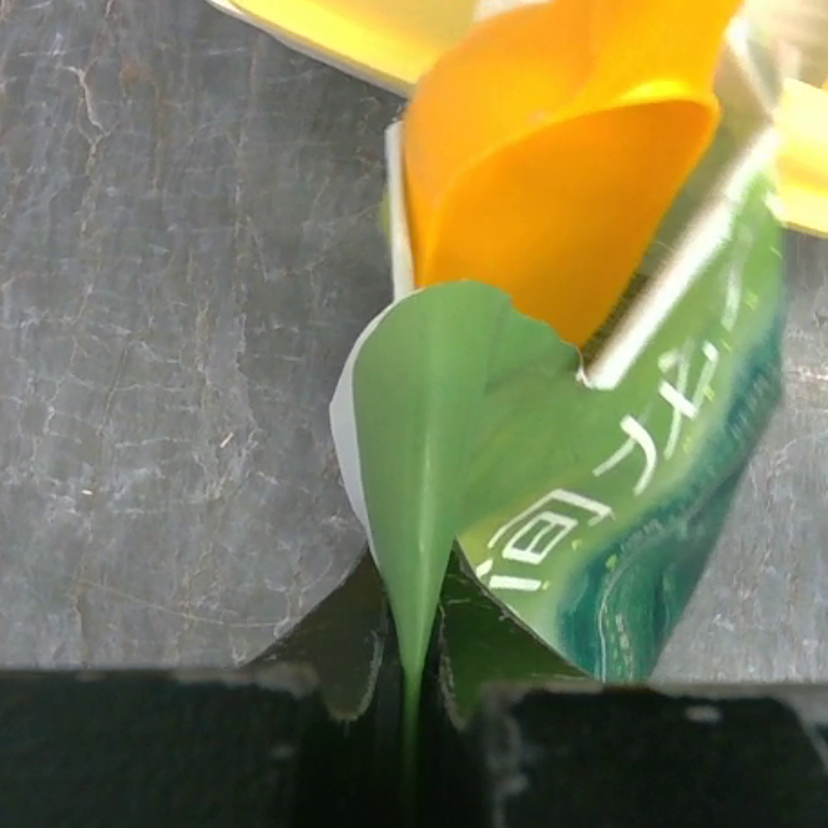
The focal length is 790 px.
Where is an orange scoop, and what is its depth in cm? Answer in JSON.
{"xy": [562, 113], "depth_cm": 12.8}
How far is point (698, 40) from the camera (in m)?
0.127
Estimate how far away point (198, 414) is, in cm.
41.1
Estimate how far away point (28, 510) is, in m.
0.424
